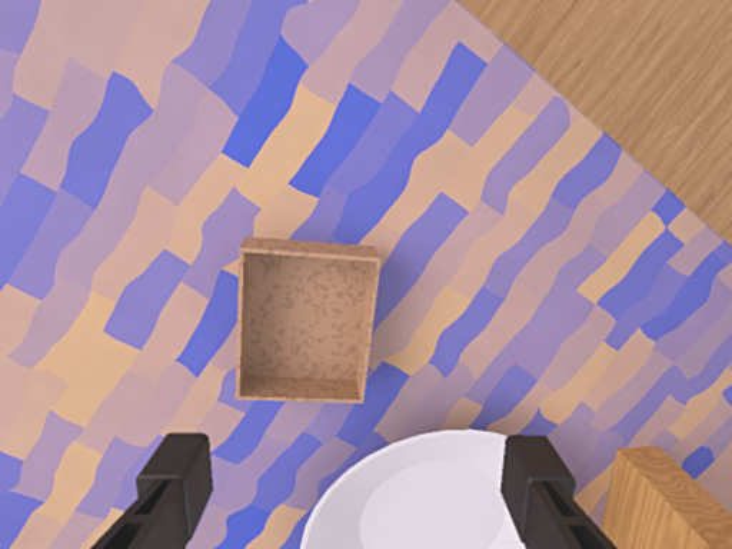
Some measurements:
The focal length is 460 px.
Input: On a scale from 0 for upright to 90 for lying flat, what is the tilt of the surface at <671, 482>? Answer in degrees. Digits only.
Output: 0
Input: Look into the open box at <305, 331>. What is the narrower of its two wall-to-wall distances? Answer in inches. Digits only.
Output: 2.4
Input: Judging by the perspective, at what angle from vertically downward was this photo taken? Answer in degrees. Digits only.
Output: 19
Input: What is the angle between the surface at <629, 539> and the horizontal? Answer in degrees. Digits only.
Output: 90
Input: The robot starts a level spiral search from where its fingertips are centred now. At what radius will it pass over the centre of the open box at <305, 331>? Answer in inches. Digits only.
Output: 1.1
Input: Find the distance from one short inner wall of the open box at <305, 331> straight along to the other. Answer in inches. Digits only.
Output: 3.0
